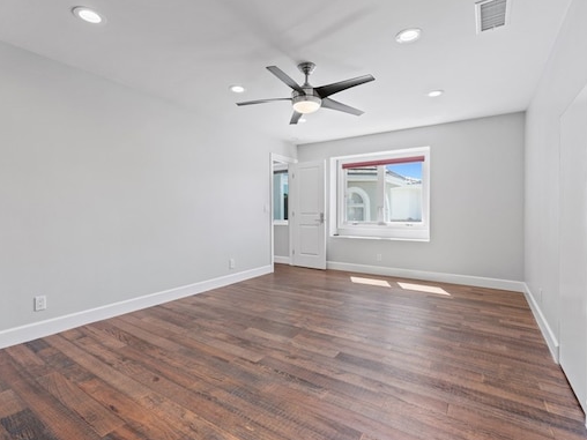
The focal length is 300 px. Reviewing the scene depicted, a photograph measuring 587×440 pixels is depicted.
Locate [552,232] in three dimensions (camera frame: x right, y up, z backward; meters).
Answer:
(2.10, -0.10, -2.45)

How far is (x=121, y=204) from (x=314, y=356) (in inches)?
103

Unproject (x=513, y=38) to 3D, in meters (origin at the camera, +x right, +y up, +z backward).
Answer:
(1.76, 1.46, -2.40)

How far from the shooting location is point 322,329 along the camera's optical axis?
2.91 m

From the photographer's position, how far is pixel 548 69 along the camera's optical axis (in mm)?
2728

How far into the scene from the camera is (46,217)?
2.74 meters

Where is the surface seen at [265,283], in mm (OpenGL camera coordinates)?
(-451, -1002, -4725)

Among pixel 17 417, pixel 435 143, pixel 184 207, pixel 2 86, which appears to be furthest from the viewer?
pixel 435 143

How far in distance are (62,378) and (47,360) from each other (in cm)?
38

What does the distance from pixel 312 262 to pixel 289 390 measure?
4.13m

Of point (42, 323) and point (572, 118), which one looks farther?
point (42, 323)

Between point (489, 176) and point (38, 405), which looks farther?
point (489, 176)

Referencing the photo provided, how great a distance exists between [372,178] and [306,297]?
2.84m

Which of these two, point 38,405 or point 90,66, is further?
point 90,66

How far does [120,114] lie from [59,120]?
616mm

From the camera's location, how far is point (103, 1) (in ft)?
6.42

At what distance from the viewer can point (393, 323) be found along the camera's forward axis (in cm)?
305

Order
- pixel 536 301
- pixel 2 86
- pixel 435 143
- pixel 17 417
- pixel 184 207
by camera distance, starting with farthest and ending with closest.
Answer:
pixel 435 143
pixel 184 207
pixel 536 301
pixel 2 86
pixel 17 417

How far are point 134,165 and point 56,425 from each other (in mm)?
2578

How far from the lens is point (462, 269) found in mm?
4708

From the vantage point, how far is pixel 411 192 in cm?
534

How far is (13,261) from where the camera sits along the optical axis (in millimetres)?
2547

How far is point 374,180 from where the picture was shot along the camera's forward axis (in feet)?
18.6
